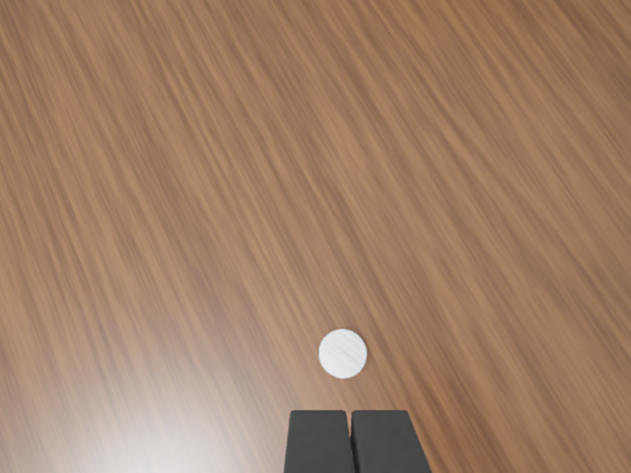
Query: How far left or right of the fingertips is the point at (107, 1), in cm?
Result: left 9.7 cm
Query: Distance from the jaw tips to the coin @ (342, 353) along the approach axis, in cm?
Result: 10.4 cm
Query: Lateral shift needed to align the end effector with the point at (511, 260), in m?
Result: right 0.073 m
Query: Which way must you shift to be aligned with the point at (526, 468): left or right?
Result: right
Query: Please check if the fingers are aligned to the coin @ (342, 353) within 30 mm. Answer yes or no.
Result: no
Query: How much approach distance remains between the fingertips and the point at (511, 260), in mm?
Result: 112 mm
